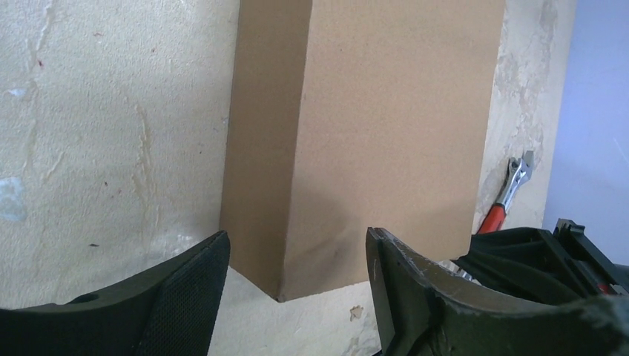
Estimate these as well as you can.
If we only count the gripper's forward direction, how far is the cardboard at <363, 74> from the fingertips in centimeters? Answer in a sentence. Answer: The forward offset of the cardboard at <363, 74> from the gripper's fingertips along the gripper's axis is 6.1 centimetres.
The cardboard at <363, 74> is on the left or the right of the end effector? Answer in a sentence. Answer: From the hand's current position, the cardboard at <363, 74> is to the right.
